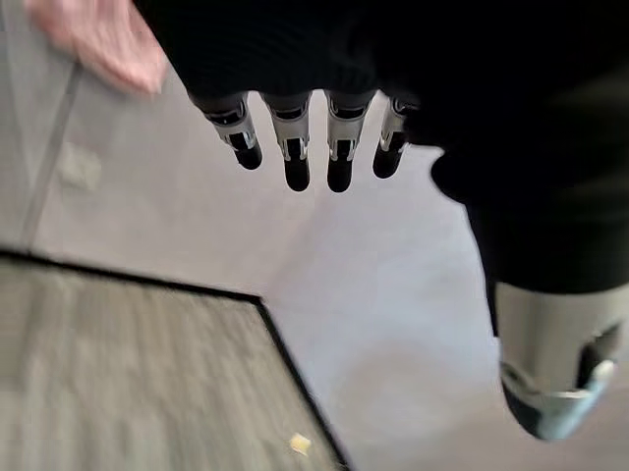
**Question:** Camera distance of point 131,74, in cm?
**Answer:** 65.5

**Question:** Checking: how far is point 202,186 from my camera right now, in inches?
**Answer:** 37.3

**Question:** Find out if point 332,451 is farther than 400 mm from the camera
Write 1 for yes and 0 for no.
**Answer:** 1

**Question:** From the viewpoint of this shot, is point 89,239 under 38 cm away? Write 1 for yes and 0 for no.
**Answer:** 0

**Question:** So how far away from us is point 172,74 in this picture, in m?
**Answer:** 0.758

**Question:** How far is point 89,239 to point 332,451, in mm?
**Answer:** 907

